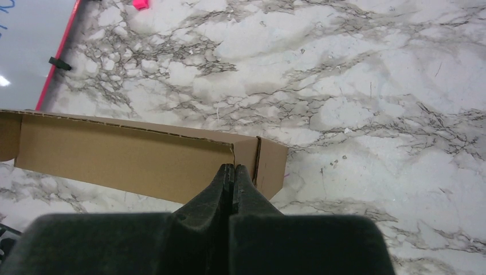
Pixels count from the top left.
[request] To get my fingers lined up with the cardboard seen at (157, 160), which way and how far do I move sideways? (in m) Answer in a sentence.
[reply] Taken left-right from the claw, the cardboard seen at (157, 160) is located 0.067 m left.
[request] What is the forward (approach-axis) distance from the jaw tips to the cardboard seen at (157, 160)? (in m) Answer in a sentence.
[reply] Projected onto the approach axis, the distance from the fingertips to the cardboard seen at (157, 160) comes to 0.037 m.
